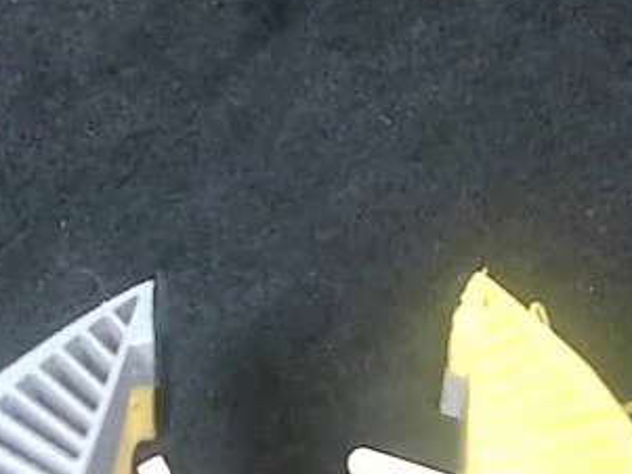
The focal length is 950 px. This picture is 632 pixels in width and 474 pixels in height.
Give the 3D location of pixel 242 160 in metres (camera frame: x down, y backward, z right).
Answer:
(-0.014, -0.169, -0.013)

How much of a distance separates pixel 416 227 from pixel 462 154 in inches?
0.66

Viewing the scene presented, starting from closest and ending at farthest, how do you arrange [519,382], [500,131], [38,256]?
1. [519,382]
2. [38,256]
3. [500,131]

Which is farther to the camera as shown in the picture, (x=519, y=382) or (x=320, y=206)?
(x=320, y=206)

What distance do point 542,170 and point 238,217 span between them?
0.191 feet

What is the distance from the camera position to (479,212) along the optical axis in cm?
17.7

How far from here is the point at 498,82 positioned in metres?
0.182

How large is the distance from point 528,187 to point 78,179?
3.24 inches

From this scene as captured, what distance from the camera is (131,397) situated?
11.3cm

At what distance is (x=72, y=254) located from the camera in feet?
0.528

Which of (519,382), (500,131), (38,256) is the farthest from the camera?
(500,131)

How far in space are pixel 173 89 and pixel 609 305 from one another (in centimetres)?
8.9

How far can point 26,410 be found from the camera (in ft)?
0.335

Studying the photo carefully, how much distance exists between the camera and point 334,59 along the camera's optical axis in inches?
6.90

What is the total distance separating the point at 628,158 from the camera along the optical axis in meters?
0.185

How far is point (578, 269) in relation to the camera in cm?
18.0

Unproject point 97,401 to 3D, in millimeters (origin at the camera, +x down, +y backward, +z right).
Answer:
(18, -106, -24)

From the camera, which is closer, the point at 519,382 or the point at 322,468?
the point at 519,382

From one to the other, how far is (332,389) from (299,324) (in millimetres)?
13

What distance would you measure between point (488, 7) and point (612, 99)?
3.0cm

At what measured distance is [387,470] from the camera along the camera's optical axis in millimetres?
168

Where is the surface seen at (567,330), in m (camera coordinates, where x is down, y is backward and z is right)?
(0.017, -0.178, 0.046)

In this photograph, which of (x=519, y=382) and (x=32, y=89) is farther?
(x=32, y=89)
